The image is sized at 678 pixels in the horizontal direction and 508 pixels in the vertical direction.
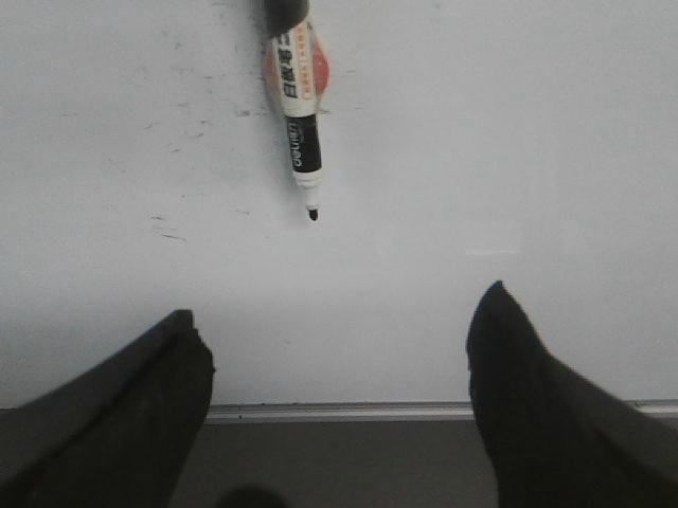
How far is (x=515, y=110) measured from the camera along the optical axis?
0.262 m

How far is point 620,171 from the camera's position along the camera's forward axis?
11.06 inches

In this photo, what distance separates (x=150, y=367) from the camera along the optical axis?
0.088 metres

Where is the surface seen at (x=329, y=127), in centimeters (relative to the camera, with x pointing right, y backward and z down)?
(-0.5, -26.3, -5.2)

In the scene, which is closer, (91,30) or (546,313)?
(91,30)

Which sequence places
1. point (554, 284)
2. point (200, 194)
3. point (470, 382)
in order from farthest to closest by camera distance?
point (554, 284), point (200, 194), point (470, 382)

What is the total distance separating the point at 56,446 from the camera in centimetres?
6.5

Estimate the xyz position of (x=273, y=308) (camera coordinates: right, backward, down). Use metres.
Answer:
(-0.041, -0.325, 0.049)

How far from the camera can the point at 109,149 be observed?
26.7 centimetres

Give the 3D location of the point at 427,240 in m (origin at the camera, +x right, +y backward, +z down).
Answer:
(0.051, -0.301, 0.006)

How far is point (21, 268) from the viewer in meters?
0.304

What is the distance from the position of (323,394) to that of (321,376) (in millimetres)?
18

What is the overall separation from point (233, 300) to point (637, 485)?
277mm

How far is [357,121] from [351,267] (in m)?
0.090

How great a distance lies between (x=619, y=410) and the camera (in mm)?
76

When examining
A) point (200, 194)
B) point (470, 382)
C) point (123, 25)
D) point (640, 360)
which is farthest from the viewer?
point (640, 360)

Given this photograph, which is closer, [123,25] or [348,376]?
[123,25]

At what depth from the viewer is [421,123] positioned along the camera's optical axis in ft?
0.864

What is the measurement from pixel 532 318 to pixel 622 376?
91mm

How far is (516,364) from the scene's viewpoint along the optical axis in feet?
0.306

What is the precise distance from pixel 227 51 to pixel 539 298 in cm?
23.2

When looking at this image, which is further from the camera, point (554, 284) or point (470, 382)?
point (554, 284)

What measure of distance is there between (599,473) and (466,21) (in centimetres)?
21.4
